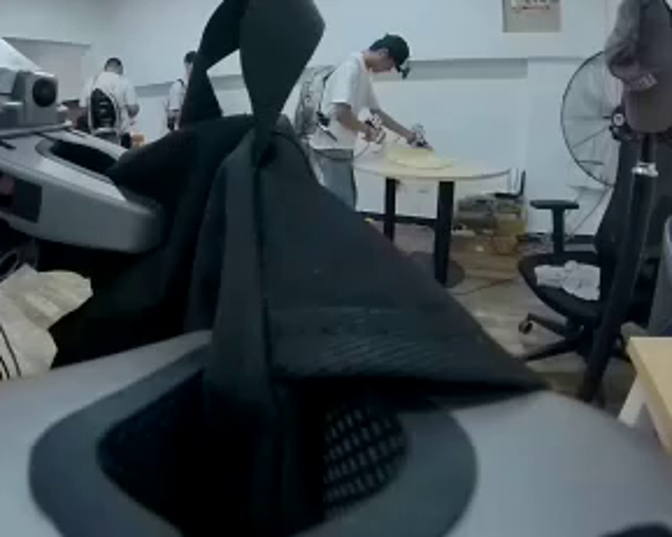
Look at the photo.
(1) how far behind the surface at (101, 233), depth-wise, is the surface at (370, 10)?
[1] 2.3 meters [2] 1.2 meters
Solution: [1] 2.3 meters
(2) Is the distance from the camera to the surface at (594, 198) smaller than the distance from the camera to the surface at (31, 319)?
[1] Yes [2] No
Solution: [2] No
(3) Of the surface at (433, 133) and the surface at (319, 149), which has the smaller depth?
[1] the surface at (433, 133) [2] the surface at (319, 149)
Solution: [2] the surface at (319, 149)
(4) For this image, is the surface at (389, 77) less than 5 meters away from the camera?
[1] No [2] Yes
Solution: [2] Yes
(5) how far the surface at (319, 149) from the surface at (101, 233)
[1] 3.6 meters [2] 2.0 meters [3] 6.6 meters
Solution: [2] 2.0 meters
